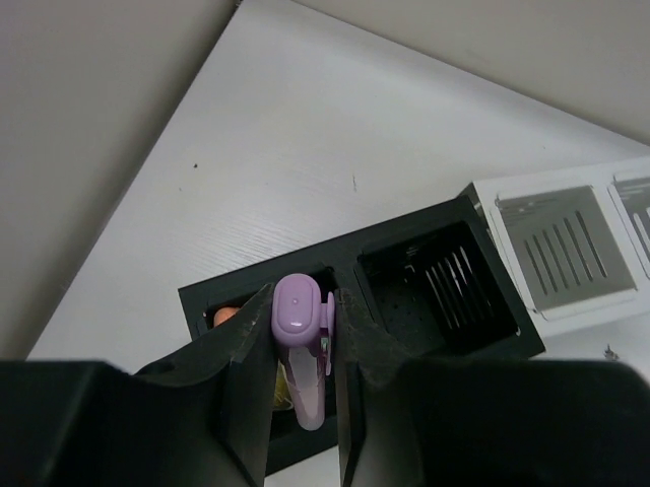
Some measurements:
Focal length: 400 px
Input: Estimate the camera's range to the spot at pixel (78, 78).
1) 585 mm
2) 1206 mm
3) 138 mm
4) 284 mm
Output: 4
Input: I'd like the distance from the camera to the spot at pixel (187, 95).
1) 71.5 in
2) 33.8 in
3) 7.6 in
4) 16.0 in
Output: 4
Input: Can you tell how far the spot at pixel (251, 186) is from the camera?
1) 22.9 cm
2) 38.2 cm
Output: 2
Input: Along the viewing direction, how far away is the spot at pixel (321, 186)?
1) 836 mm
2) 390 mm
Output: 2
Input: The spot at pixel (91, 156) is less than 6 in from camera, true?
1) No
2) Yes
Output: 1
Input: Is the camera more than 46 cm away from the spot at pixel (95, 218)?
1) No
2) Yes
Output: 1
